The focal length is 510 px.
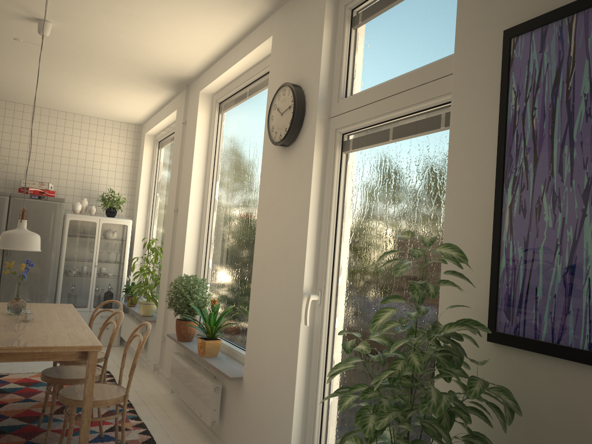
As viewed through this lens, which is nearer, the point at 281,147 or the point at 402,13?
the point at 402,13

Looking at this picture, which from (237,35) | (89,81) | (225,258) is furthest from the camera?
(89,81)

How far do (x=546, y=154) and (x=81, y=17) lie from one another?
342cm

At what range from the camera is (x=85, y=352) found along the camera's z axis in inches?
111

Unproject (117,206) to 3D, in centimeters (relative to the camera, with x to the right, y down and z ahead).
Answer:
(-227, -15, 651)

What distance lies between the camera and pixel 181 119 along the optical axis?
5.23 metres

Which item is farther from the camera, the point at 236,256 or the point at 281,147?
the point at 236,256

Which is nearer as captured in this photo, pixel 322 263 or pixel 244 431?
pixel 322 263

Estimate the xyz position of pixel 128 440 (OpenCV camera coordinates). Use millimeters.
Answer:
(-1116, 1475, 3405)

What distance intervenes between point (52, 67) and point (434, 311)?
14.5 feet

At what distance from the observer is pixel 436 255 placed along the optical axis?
2.02 m

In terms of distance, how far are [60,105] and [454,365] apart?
20.2ft

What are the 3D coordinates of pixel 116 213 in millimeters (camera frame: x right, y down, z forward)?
(-2287, -59, 6533)

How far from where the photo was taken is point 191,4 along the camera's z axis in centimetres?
337

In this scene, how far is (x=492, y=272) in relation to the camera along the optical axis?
1605 millimetres

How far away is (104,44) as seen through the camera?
4186 mm

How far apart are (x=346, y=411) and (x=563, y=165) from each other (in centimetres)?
155

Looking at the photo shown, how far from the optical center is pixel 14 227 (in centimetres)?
580

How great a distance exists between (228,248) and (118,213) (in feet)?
10.7

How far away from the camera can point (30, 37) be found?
4150 mm

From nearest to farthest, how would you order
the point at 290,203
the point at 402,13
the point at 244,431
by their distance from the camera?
the point at 402,13 → the point at 290,203 → the point at 244,431

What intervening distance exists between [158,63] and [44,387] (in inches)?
118

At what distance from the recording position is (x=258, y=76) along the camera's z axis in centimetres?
395
